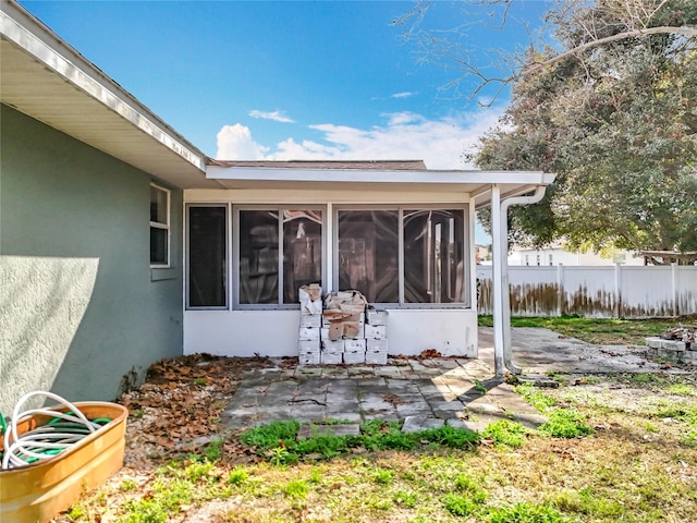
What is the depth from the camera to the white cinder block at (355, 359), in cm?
619.1
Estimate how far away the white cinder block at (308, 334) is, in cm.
614.8
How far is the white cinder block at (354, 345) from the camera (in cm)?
620.7
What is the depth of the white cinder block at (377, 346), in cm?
620.5
